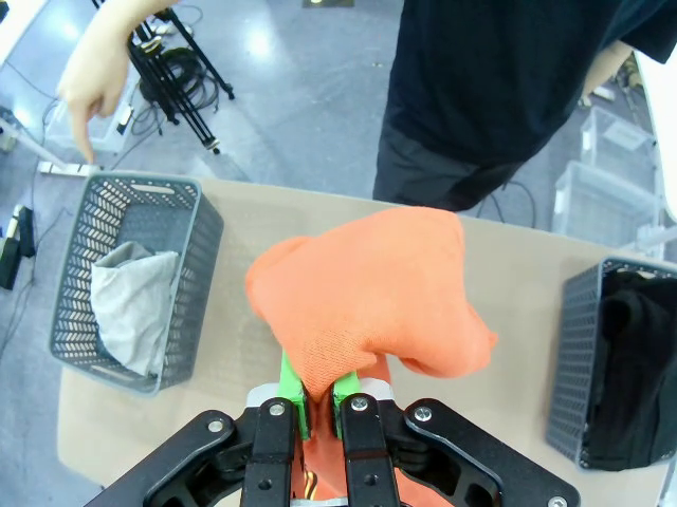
What is the true 3D distance from the spot at (431, 124) to the spot at (109, 449) (cm)? About 80.5 cm
Report the depth value at the spot at (592, 173). Answer in cm. About 134.9 cm
Roughly how far is the spot at (592, 173) from the spot at (124, 222) in the actual scene (cm)? About 166.4 cm
From this vantage point, how far off is the spot at (261, 350) (cm)? About 57.0 cm
Which is the more distant of the spot at (468, 44) and the spot at (109, 449)? The spot at (109, 449)
Please tell me the depth of the spot at (124, 222) as seen from the camera. Answer in cm. About 62.3 cm
